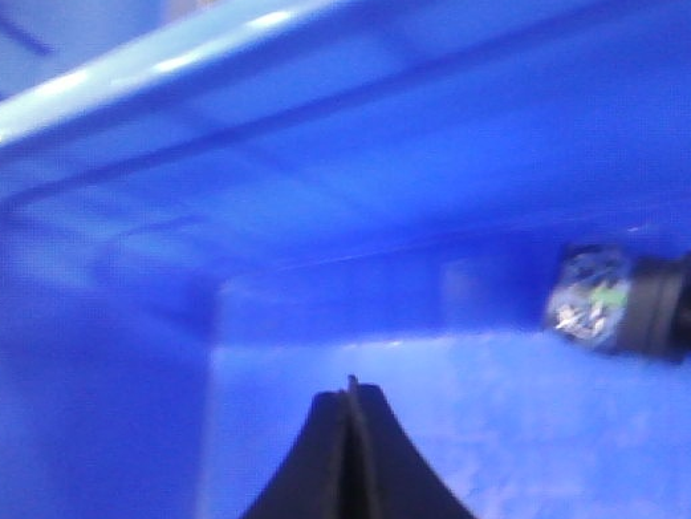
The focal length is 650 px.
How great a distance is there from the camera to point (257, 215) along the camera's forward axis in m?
0.266

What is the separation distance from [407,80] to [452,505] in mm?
117

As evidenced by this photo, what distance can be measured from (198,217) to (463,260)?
115 mm

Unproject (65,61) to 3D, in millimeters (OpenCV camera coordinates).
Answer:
(-157, -111, 369)

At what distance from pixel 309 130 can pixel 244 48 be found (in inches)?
1.65

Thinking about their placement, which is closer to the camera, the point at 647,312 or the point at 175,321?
the point at 647,312

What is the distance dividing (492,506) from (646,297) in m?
0.103

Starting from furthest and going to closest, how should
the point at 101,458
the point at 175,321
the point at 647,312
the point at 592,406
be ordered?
the point at 175,321, the point at 101,458, the point at 592,406, the point at 647,312

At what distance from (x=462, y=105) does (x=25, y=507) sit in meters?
0.227

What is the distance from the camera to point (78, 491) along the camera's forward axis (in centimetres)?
28.0

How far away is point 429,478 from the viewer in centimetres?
8.4

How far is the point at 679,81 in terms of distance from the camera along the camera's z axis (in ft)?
0.548

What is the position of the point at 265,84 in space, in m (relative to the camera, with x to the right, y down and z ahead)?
(-0.021, -0.046, 0.170)

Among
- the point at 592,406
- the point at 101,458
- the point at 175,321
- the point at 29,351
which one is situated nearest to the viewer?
the point at 592,406

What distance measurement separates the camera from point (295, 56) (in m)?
0.158

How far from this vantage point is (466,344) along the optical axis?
0.908 feet

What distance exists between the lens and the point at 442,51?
15.5cm

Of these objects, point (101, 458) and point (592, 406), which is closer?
point (592, 406)

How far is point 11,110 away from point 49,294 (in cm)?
9.5

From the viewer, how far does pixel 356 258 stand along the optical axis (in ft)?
1.035

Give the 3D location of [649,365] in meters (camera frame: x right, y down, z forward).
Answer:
(0.109, 0.038, 0.238)

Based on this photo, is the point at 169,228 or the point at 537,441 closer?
the point at 537,441

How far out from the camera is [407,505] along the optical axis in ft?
0.253
